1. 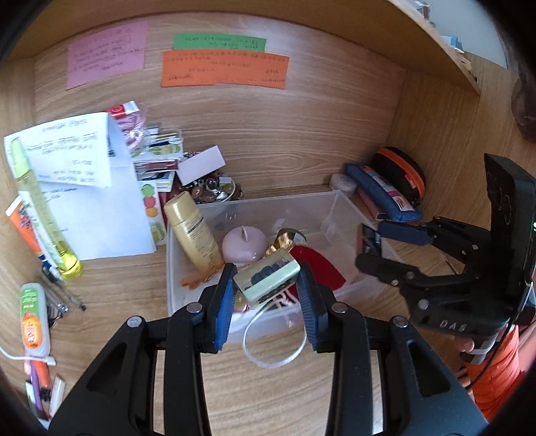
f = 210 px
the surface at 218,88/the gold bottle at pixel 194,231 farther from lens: surface at 218,88
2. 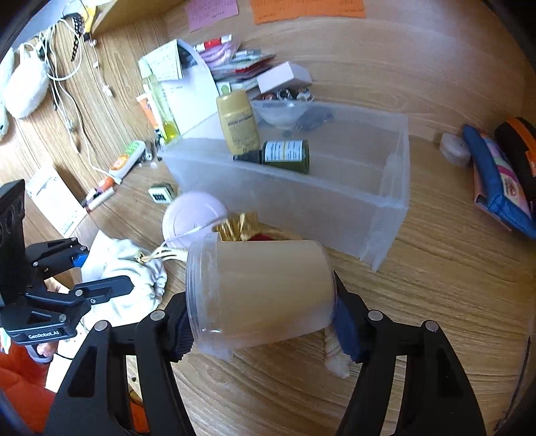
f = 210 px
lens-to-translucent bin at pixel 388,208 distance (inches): 4.1
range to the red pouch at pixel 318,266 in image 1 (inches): 8.0
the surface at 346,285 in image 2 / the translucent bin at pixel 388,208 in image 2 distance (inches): 3.0
